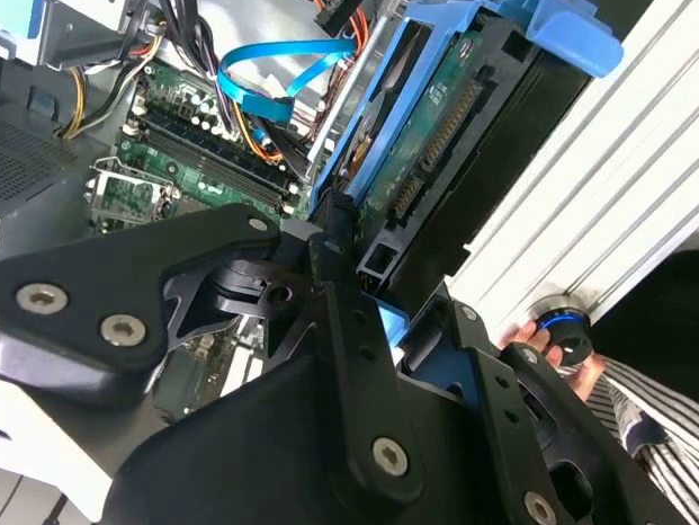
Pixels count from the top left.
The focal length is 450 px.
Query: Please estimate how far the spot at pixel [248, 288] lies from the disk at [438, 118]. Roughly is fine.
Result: 6 centimetres.
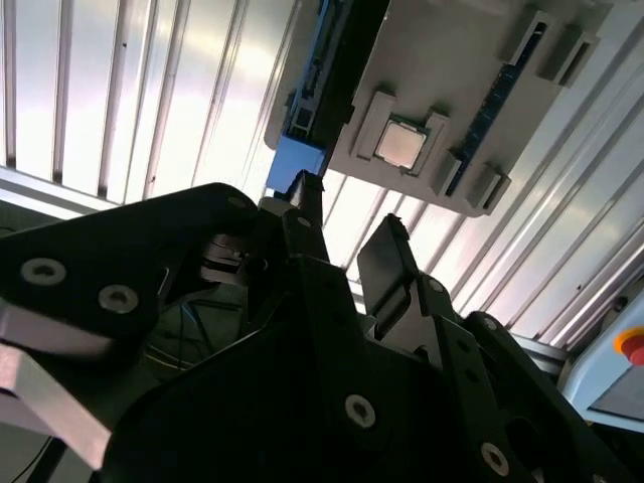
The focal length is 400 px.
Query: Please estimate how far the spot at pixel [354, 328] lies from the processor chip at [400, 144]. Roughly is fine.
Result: 27 centimetres.
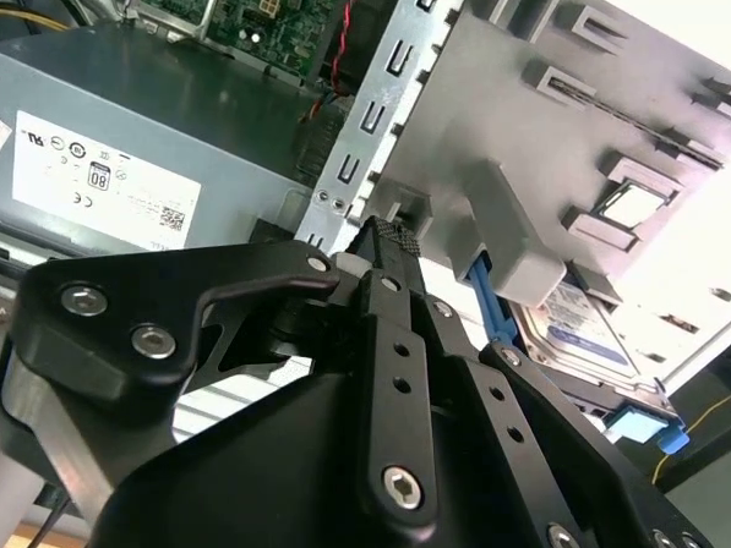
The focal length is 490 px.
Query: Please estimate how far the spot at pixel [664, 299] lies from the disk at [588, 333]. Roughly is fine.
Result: 16 centimetres.
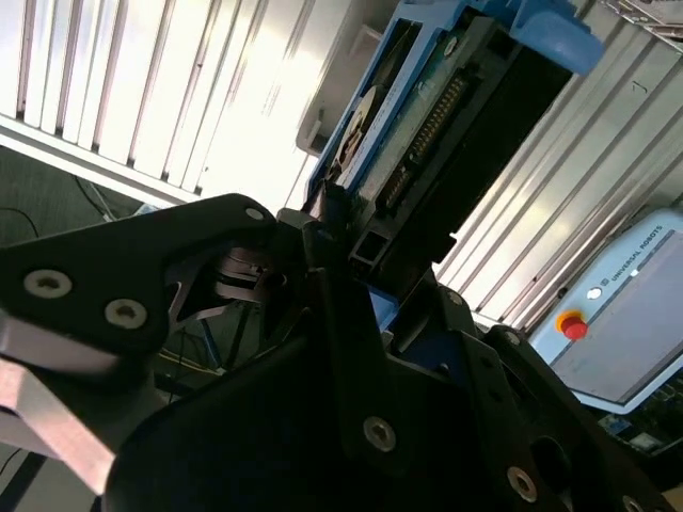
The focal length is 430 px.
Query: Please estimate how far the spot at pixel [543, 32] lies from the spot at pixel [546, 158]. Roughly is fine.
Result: 44 centimetres.
